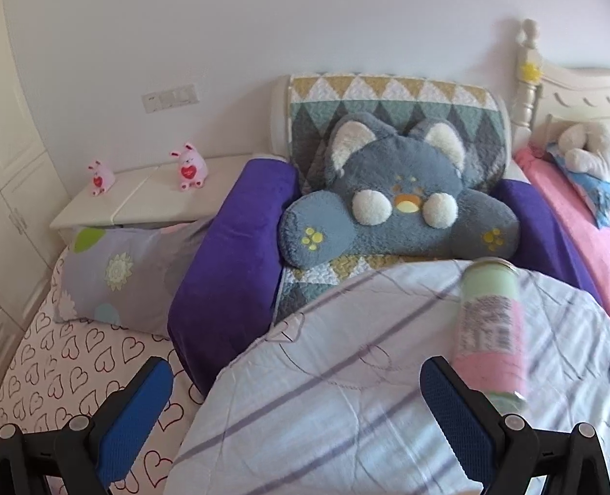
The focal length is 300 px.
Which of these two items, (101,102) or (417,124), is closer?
(417,124)

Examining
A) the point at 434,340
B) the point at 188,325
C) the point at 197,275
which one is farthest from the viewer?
the point at 197,275

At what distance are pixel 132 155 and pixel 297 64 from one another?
2.783 ft

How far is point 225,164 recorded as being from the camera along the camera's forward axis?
3.649 ft

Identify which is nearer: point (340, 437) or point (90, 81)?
point (340, 437)

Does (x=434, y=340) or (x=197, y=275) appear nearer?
(x=434, y=340)

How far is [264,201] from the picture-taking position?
718 millimetres

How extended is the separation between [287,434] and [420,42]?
1.074 meters

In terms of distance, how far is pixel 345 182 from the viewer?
0.755 m

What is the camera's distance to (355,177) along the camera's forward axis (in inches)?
29.20

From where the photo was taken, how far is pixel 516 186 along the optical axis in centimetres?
70.2

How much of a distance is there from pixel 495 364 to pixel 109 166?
1.626 m

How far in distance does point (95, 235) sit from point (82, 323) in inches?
12.77

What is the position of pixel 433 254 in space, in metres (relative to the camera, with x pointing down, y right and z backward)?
(0.013, 0.349, -0.759)

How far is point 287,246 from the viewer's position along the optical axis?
2.383ft

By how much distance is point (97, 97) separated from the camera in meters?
0.985

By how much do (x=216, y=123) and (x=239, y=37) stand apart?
359mm

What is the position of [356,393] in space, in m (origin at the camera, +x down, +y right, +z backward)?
(0.121, 0.044, -0.226)

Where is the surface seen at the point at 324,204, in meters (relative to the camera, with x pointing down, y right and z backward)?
(-0.109, 0.049, -0.744)

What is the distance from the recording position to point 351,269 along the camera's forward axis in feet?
2.543

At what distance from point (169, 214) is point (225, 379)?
79.3 centimetres

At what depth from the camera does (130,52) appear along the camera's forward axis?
0.851 meters

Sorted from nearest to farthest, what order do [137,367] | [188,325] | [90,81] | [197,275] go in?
[188,325] → [197,275] → [137,367] → [90,81]
